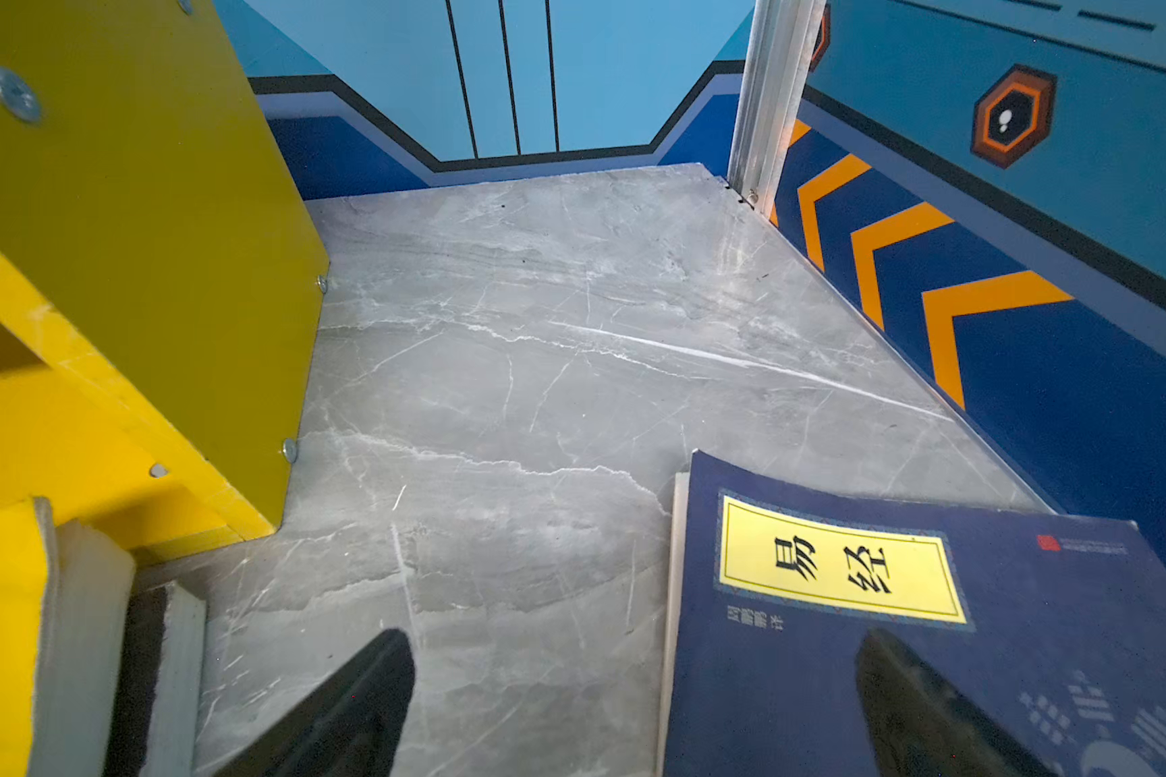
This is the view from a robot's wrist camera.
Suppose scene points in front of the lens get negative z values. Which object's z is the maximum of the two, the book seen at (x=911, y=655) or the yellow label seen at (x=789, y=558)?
the book

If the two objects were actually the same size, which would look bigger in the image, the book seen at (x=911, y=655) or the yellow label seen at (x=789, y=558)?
the book

